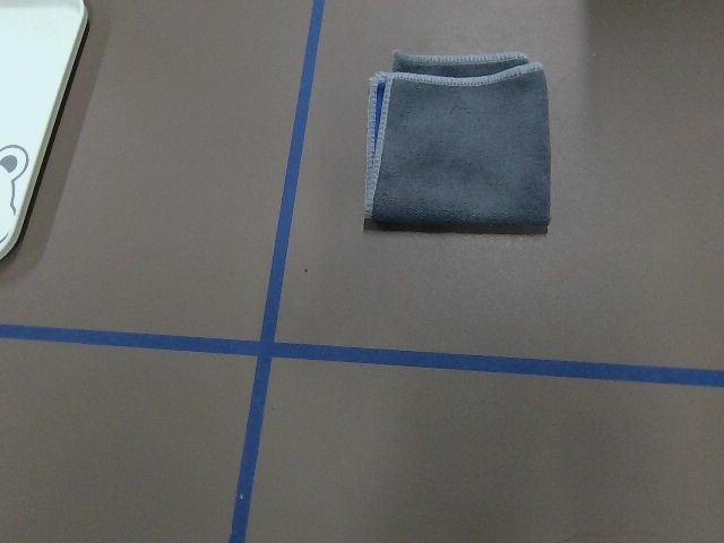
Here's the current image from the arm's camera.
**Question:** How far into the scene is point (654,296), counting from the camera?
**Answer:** roughly 0.332 m

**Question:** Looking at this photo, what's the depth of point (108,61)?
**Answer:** roughly 0.447 m

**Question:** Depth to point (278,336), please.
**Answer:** roughly 0.355 m

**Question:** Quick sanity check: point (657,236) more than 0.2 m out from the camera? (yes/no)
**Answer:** yes

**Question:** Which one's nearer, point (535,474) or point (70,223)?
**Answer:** point (535,474)

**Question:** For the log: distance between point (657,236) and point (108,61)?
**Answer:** roughly 0.453 m

